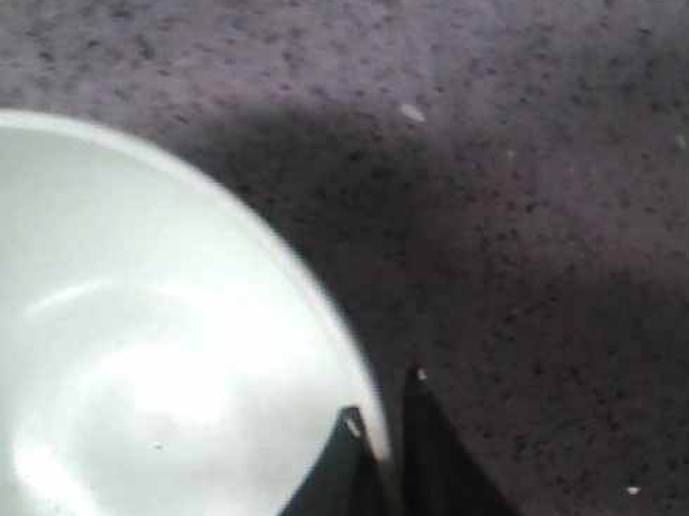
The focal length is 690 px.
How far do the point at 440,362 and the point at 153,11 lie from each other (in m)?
0.126

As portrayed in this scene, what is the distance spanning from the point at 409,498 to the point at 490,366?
0.081 m

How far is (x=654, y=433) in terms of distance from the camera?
164 millimetres

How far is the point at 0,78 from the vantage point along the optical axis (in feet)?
0.686

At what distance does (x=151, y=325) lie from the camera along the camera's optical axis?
0.529 feet

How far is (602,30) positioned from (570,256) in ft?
0.193

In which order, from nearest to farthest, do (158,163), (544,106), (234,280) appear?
(158,163) < (234,280) < (544,106)

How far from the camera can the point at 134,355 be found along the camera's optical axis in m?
0.164

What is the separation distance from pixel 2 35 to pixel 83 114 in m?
0.036

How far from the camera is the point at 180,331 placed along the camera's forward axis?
6.31 inches

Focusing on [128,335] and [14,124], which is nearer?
[14,124]

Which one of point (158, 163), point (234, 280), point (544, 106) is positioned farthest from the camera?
point (544, 106)

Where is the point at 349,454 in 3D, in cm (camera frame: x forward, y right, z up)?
(9.4, 0.1, -2.7)

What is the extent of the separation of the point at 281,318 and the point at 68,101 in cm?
10.4

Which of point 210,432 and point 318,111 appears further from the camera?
point 318,111

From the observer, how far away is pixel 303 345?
0.476 feet

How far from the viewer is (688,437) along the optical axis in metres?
0.163

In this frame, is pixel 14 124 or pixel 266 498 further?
pixel 266 498

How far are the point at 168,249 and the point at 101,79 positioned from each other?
3.10 inches

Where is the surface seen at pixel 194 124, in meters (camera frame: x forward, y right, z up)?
(0.195, -0.041, 0.037)

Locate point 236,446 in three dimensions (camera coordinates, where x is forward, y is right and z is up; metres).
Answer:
(0.159, -0.024, -0.043)

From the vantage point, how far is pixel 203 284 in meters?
0.153

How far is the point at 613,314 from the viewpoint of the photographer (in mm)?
168
